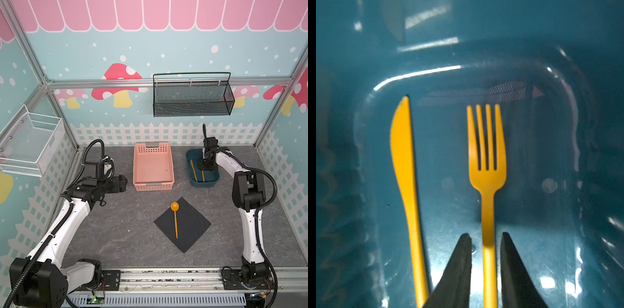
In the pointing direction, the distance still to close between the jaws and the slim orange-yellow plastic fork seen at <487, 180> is 2.4 cm.
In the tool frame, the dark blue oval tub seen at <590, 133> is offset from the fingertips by 5.6 cm right, 5.3 cm up and 2.0 cm forward.
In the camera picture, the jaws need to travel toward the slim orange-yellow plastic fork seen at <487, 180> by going up.
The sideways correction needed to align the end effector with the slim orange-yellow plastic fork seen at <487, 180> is 0.3 cm right.
